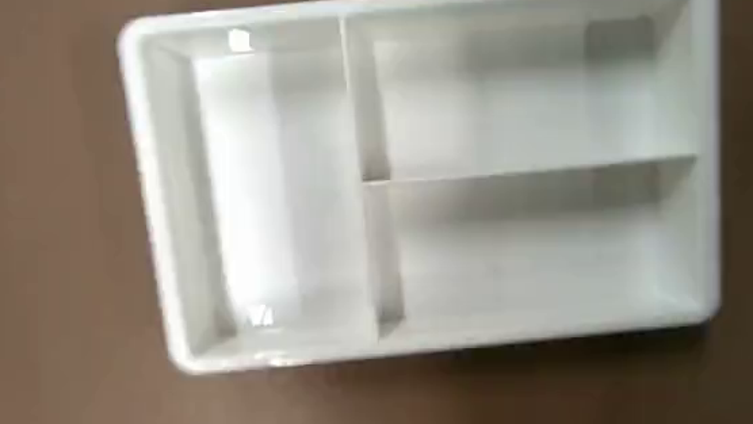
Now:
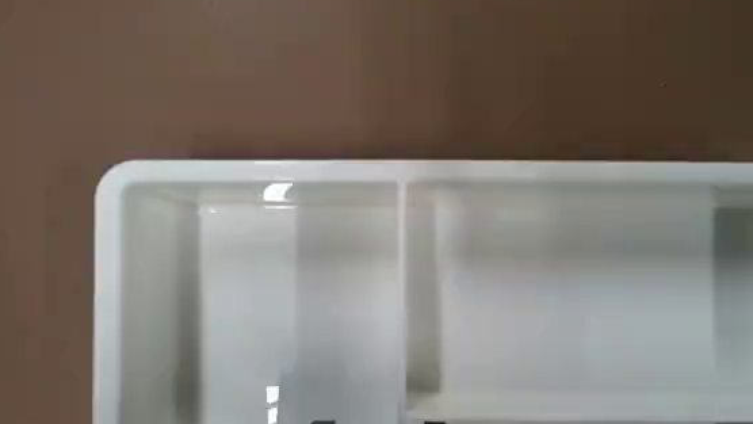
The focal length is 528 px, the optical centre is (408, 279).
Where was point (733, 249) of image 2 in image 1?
[599, 54]
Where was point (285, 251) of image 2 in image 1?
[263, 88]
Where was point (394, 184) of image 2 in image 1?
[336, 18]
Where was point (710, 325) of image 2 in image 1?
[584, 113]
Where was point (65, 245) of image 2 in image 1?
[94, 103]
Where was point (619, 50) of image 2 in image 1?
out of view
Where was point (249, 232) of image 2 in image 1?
[234, 76]
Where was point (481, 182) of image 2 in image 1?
[400, 11]
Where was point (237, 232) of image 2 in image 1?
[225, 77]
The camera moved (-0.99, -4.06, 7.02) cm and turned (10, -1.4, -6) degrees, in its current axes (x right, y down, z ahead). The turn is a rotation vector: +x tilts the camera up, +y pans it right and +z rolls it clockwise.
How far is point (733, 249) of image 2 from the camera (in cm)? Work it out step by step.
Match in image 1: (599, 54)
Lens distortion: small
Without the rotation = (599, 54) rotated by (-10, 1.4, 6) degrees = (620, 175)
Disparity in x = 620 − 733 = -113 px
Pixels from centre = 620 − 408 = 212 px
Depth = (focal length × move right − pixels from centre × move ahead) ÷ disparity = (528 × (-0.99) − 212 × 7.02) ÷ (-113) = (-522.72 − 1488.24) ÷ (-113) = -2010.96 ÷ (-113) = 17.8 cm
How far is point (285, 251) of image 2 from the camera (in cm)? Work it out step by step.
Match in image 1: (263, 88)
Lens distortion: small
Without the rotation = (263, 88) rotated by (-10, 1.4, 6) degrees = (298, 175)
Disparity in y = 175 − 251 = -76 px
Pixels from centre = 175 − 279 = -104 px
Depth = (focal length × move down − pixels from centre × move ahead) ÷ disparity = (528 × (-4.06) − (-104) × 7.02) ÷ (-76) = (-2143.68 − (-730.08)) ÷ (-76) = -1413.6 ÷ (-76) = 18.6 cm
